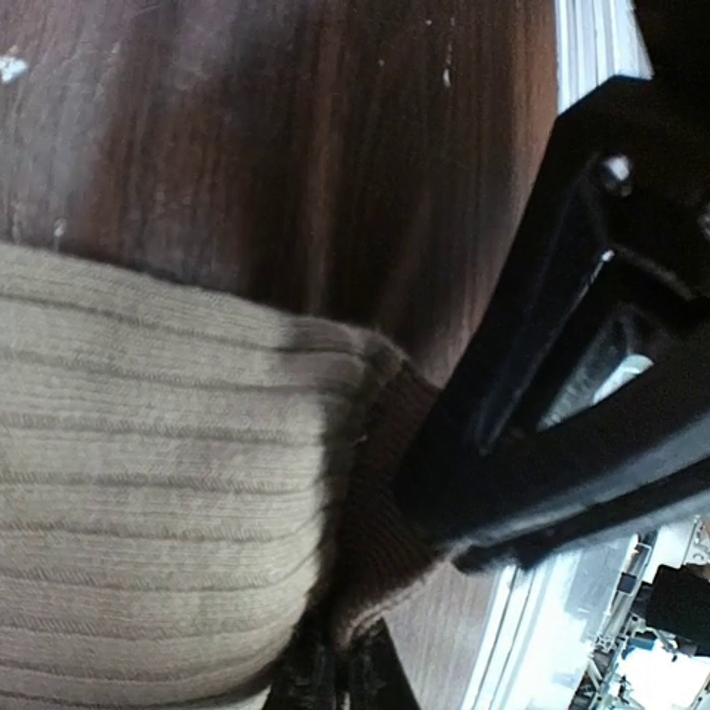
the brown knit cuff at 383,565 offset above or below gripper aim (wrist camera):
0.023 metres up
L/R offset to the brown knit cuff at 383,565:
0.007 metres to the right
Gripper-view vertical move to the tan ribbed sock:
up
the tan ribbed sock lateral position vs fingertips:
0.028 metres to the left
